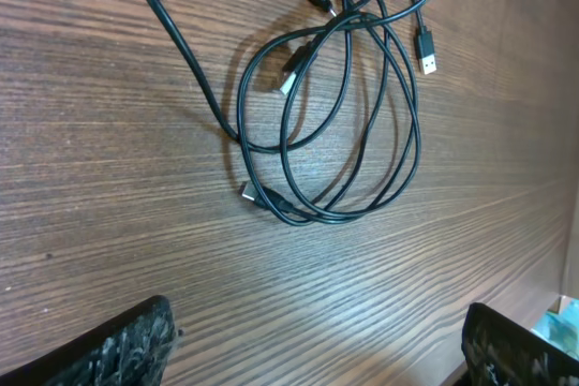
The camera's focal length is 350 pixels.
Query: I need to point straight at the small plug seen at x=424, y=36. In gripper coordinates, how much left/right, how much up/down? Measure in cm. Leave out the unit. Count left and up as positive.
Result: [-7.6, 6.4]
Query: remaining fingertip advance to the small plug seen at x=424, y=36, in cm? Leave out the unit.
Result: 21.6
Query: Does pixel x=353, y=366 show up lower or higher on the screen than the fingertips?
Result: lower
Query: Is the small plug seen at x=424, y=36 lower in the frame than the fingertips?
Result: no
